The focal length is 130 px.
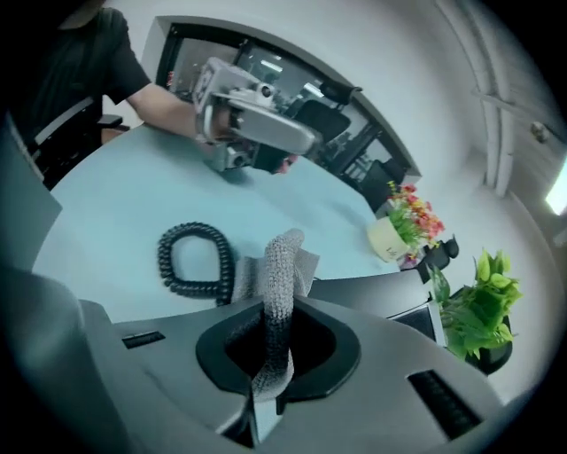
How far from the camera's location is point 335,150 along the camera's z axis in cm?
190.1

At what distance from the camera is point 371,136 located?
148.1 cm

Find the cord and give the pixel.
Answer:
(191, 257)

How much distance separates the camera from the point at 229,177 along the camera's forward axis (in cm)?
21.5

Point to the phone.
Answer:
(418, 321)

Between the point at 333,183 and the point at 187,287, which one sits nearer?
the point at 187,287

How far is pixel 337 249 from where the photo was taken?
0.825ft

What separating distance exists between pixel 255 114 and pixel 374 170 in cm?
208.7

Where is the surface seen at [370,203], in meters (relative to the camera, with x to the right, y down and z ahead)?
(1.243, -0.344, 1.702)

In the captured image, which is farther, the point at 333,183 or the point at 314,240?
the point at 333,183

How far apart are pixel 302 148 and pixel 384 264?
0.392m

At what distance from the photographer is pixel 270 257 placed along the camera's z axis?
84 mm

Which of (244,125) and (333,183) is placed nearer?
(244,125)

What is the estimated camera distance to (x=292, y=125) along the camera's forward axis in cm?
10.8

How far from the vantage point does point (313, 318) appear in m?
0.078

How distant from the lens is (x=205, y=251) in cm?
12.8

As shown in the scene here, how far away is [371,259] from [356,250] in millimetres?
62

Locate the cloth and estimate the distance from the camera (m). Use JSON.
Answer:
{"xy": [279, 266], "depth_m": 0.082}

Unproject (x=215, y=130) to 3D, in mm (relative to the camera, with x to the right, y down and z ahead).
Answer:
(-87, -123, 138)

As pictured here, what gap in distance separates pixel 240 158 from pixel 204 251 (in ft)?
0.475
